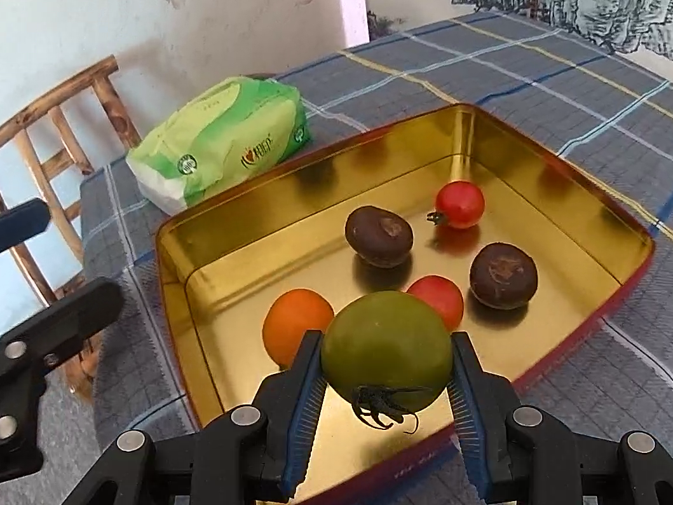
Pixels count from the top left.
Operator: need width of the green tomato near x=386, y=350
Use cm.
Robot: approximately 3.6 cm
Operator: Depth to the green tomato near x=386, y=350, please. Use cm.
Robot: approximately 10.0 cm
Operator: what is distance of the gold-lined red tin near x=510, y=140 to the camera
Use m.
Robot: approximately 0.256 m
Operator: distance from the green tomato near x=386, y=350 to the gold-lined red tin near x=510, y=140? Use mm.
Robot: approximately 204 mm
